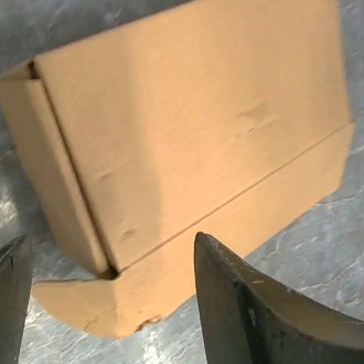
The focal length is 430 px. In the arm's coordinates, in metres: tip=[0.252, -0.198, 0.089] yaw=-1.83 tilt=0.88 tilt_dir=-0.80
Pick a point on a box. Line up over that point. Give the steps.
Box: pixel (189, 124)
Where the gripper would land: (68, 228)
Offset right in the picture ≈ 0.053 m
Offset up in the picture ≈ 0.042 m
Picture right, in the arm's axes = (cos(yaw), sin(yaw)) = (cos(-1.83), sin(-1.83)) = (-0.256, -0.967)
Picture up, in the arm's axes = (-sin(yaw), cos(yaw)) = (0.967, -0.256)
Move = offset right * picture right + offset up * picture up = 0.053 * (-0.256, -0.967) + 0.042 * (0.967, -0.256) = (0.027, -0.062) m
New position = tip + move = (0.252, -0.198) + (0.027, -0.062) = (0.279, -0.260) m
Length of the move = sqrt(0.027^2 + (-0.062)^2) = 0.068 m
Already lined up (within 0.02 m)? 0.068 >= 0.02, so no
